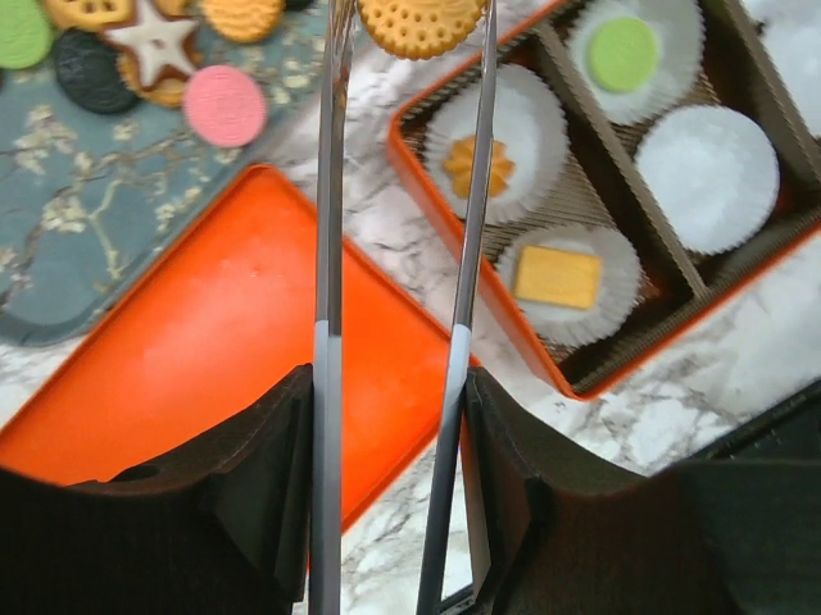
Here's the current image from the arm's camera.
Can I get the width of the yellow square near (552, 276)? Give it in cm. The yellow square near (552, 276): about 3.4 cm.
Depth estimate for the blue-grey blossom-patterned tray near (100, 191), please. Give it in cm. I'd estimate 30.0 cm.
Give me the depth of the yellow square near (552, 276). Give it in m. It's 0.325 m away.
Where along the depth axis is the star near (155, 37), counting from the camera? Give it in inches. 10.4 in.
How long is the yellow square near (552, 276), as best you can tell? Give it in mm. Roughly 57 mm.
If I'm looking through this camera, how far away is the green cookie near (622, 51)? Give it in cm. Its depth is about 31.7 cm.
